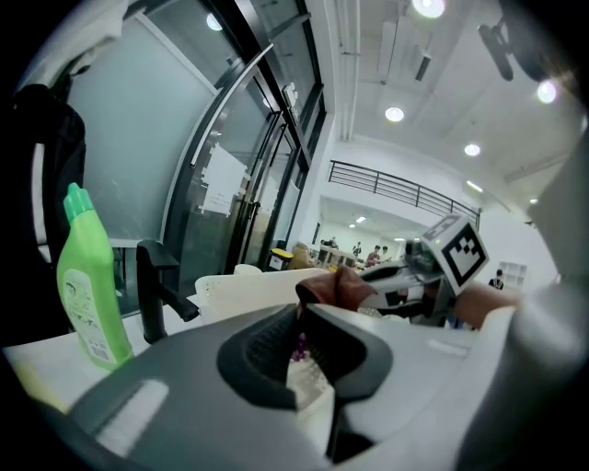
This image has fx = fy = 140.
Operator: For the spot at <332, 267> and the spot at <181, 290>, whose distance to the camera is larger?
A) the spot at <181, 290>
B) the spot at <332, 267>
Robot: B)
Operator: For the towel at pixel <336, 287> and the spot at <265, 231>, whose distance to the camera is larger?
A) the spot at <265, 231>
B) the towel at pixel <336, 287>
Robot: A)
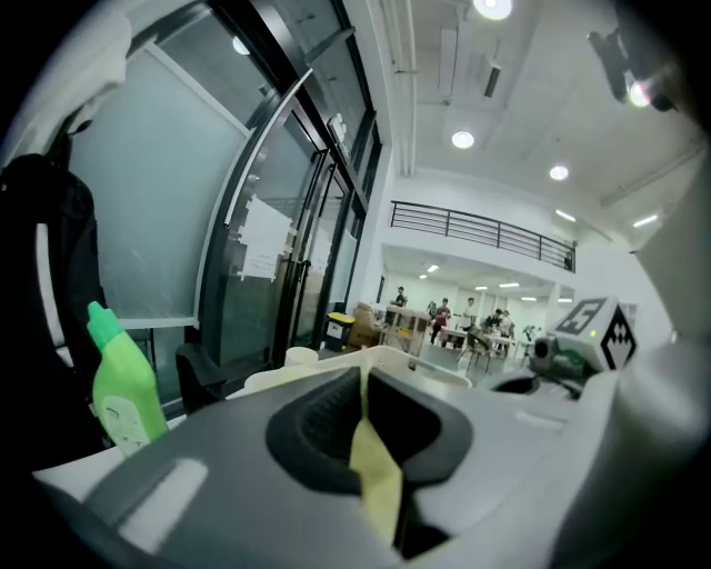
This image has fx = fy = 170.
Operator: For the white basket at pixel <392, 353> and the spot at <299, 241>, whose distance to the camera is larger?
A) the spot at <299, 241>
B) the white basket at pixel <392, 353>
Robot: A)
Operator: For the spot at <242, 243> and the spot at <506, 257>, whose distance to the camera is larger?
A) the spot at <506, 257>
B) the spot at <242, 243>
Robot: A)
